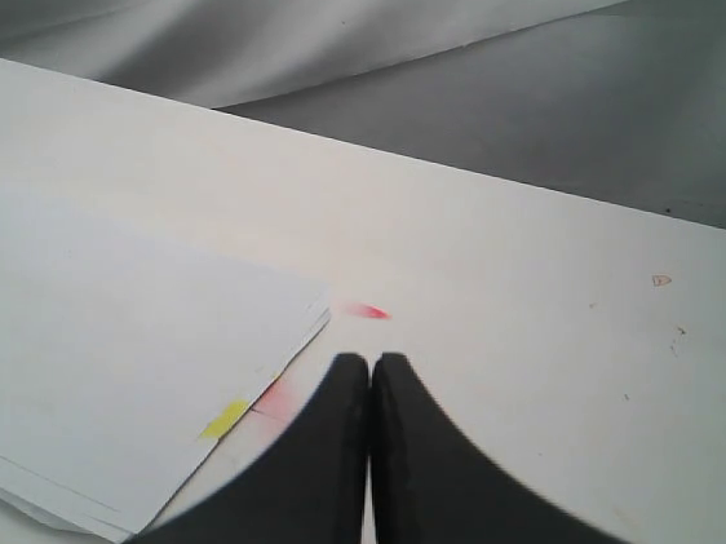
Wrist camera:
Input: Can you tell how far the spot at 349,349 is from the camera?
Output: 432 millimeters
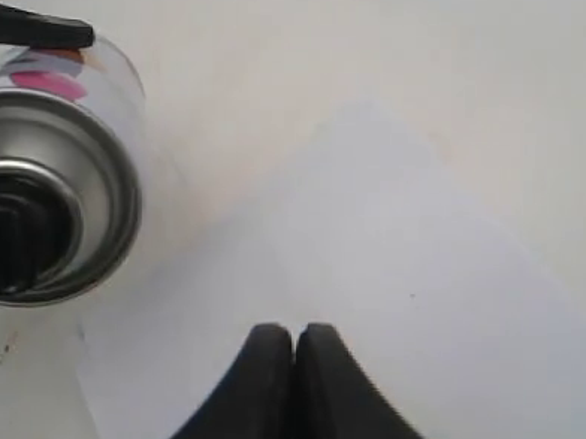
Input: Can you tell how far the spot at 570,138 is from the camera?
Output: 351 millimeters
